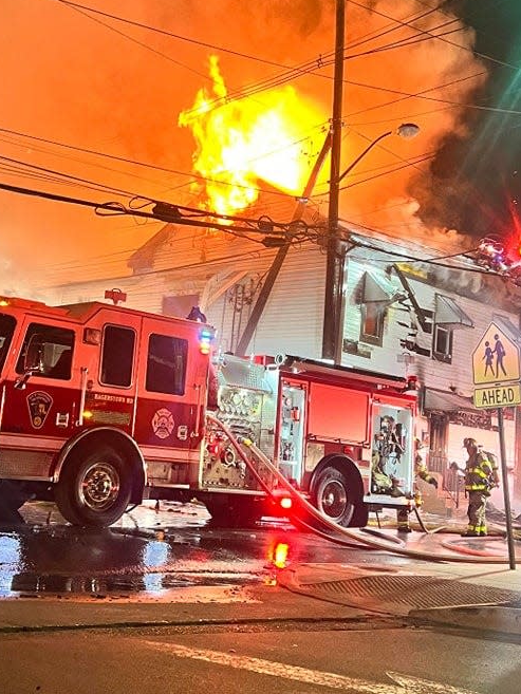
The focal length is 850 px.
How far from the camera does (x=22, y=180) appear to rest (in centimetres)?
1810

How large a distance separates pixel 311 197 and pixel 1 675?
17553 millimetres

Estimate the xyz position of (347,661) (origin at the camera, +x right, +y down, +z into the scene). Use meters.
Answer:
(0.45, 1.65, 4.62)

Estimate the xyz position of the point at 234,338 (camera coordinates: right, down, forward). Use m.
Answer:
(-0.70, -0.23, 22.38)

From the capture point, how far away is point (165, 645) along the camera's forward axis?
4592 mm

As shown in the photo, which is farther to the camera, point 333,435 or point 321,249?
point 321,249

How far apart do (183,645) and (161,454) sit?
514 cm

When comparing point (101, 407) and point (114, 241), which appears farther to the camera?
point (114, 241)

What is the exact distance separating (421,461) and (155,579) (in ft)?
26.5

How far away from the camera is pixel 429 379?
22.9 metres

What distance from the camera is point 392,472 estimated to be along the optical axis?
13260 mm

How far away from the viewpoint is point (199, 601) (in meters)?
6.00

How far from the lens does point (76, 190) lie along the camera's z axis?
66.8ft

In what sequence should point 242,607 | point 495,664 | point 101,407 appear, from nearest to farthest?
point 495,664 < point 242,607 < point 101,407

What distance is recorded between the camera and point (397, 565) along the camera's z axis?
894cm

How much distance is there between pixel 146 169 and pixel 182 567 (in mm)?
16524

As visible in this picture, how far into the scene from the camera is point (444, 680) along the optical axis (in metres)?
4.41

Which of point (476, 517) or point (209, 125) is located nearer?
point (476, 517)

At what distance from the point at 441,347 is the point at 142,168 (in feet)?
30.7

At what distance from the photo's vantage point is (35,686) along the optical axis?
3631mm

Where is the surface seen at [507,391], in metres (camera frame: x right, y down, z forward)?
(2.50, 0.44, 8.81)

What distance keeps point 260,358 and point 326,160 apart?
37.4 feet

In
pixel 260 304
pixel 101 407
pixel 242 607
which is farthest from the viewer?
pixel 260 304
